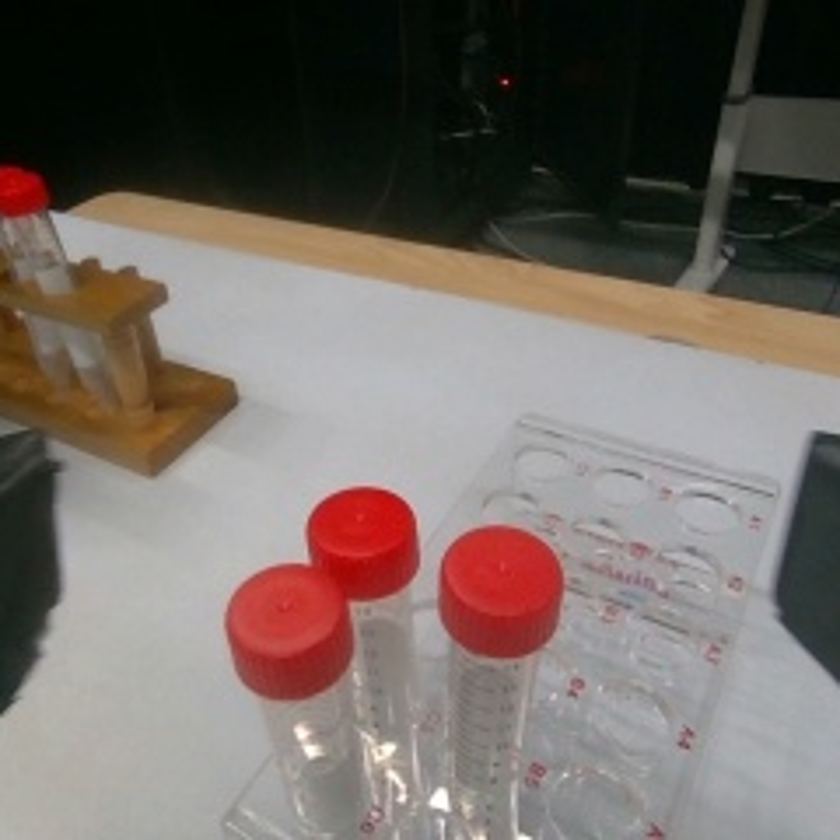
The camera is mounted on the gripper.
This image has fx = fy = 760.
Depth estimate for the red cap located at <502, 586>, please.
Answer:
12.6 cm
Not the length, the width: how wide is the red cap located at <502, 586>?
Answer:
1.9 cm
